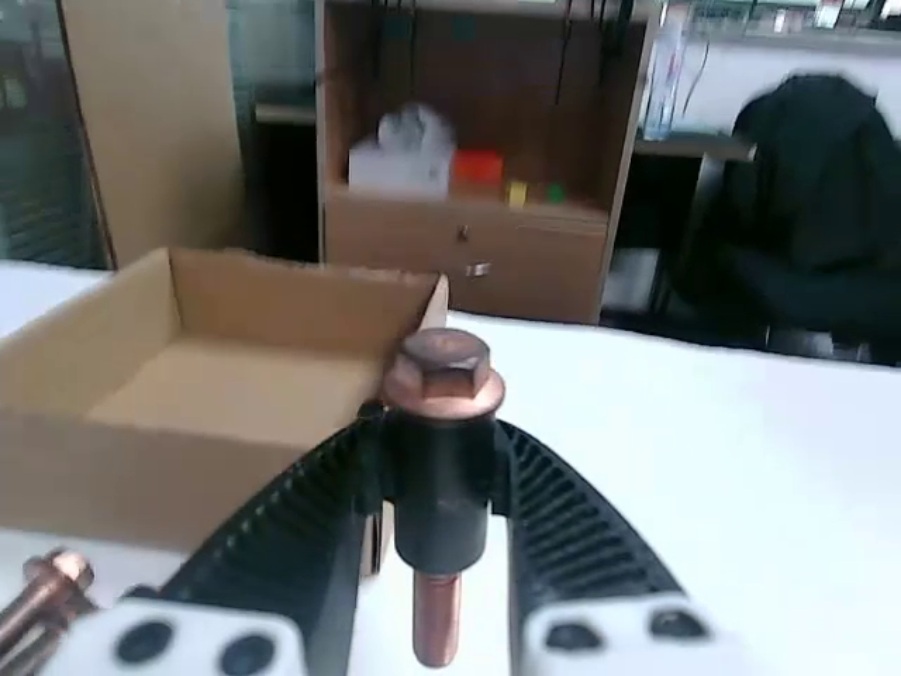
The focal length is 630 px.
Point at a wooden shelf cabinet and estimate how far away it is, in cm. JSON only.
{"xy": [480, 240], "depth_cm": 113.5}
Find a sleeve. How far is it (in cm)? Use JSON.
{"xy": [438, 487], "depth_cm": 11.6}
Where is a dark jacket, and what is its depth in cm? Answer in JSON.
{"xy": [824, 171], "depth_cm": 160.2}
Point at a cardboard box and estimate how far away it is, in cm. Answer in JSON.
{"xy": [86, 424], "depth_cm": 19.6}
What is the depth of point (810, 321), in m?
1.486
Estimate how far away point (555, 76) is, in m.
1.273
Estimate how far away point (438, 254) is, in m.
1.157
